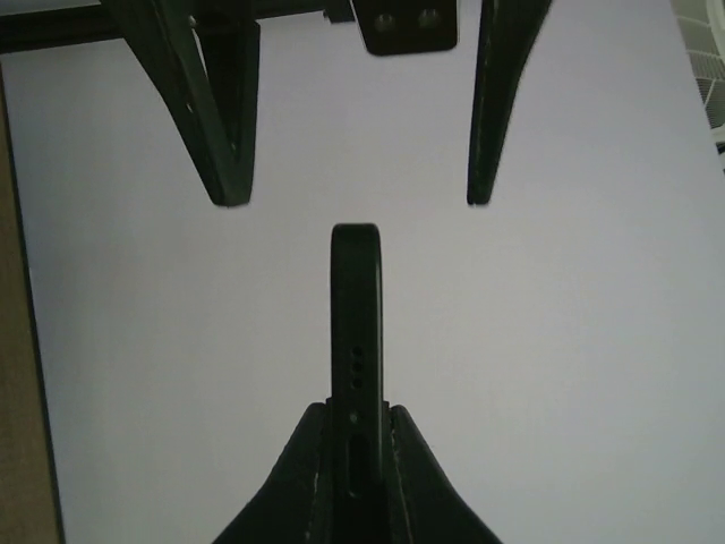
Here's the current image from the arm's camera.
Can you tell how far point 275,445 is from the camera? [millimetres] 524
Tell me how much more distant point 716,227 is than point 39,428. [millimetres] 125
Which of the two, point 395,206 or point 153,28, is further from the camera? point 395,206
Can you estimate how far point 39,428 is from point 716,227? [millimetres] 856
Camera-to-point 327,254 range? [millimetres] 560
What's the range from the camera to point 586,37? [millimetres] 608
Please determine how far apart point 275,445 and point 153,28 are. [millimetres] 500
